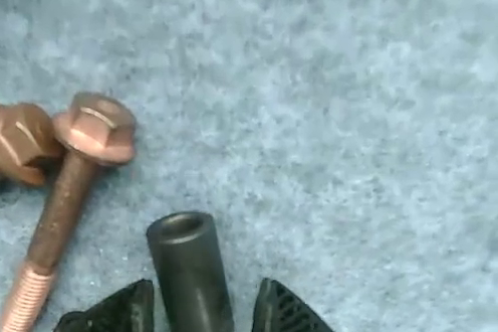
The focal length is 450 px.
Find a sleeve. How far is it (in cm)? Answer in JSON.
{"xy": [189, 281], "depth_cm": 10.8}
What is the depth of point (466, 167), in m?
0.11
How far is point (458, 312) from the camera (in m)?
0.13
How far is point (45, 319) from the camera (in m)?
0.14
